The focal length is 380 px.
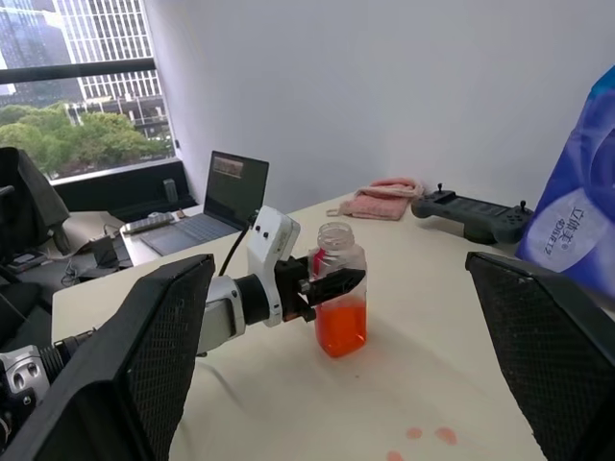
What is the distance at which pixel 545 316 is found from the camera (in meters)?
0.072

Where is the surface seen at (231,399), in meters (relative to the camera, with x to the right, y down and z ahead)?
(-0.077, 0.179, 0.404)

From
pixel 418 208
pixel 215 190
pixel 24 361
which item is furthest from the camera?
pixel 215 190

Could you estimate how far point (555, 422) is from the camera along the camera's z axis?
70mm

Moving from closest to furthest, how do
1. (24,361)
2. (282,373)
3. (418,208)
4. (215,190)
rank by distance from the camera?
(24,361) < (282,373) < (418,208) < (215,190)

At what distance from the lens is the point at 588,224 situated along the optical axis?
472 millimetres

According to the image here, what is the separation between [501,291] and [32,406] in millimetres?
314

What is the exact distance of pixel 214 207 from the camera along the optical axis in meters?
1.176

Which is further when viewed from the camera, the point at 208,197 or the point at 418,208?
the point at 208,197

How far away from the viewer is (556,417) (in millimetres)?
69

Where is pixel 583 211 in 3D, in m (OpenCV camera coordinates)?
(0.358, -0.027, 0.477)

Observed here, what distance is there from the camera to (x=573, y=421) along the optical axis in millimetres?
66

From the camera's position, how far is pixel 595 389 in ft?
0.200

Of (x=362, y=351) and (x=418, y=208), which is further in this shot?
(x=418, y=208)

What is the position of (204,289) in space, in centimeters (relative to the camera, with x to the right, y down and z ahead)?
(-2.5, 1.4, 9.6)

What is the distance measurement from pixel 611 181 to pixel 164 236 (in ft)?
3.259

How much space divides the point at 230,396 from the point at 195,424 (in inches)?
1.73

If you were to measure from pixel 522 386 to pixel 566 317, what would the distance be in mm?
21

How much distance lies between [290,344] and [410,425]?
0.172 m

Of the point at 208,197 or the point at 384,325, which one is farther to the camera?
the point at 208,197

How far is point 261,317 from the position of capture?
14.06 inches

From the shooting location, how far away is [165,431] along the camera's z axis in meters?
0.071

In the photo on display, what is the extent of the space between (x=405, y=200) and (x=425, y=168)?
0.269 feet
